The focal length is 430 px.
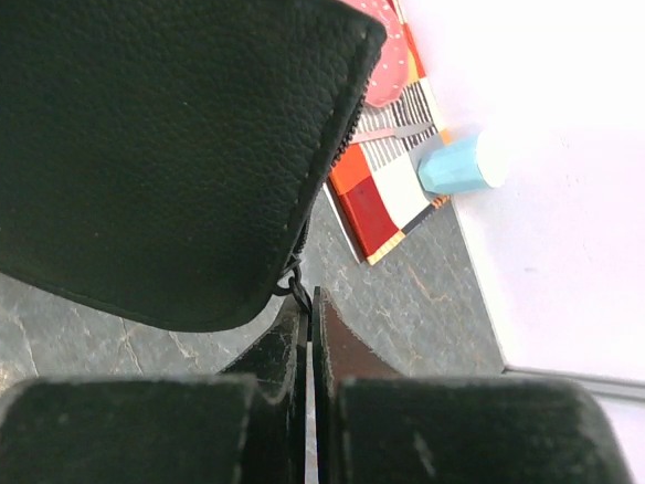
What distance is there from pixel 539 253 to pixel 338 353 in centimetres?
72.7

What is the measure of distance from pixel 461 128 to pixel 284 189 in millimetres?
715

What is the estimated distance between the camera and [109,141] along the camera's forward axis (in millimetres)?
85

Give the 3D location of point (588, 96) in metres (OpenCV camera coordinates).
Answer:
(0.373, -0.204, 0.602)

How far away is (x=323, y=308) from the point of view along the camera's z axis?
122 millimetres

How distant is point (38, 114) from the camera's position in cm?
8.3

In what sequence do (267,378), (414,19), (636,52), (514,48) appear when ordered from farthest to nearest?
(414,19), (514,48), (636,52), (267,378)

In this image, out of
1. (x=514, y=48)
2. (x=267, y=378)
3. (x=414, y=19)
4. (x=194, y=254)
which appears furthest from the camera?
(x=414, y=19)

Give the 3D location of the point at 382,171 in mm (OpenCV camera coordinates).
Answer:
(88, -103, 634)

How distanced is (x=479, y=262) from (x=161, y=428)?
0.81 m

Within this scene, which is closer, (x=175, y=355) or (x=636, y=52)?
(x=175, y=355)

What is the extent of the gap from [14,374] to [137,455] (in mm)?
382

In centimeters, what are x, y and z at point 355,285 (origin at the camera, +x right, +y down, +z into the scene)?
(4.3, 5.8, 57.8)

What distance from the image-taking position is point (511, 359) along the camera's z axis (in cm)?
82.0

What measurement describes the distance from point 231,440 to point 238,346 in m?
0.44

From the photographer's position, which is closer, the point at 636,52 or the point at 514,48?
the point at 636,52

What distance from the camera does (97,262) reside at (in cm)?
9.9

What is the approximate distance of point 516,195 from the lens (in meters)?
0.71

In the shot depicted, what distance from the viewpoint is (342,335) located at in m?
0.10

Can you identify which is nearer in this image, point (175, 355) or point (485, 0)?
point (175, 355)

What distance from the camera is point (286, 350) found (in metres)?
0.09

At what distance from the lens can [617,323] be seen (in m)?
0.68
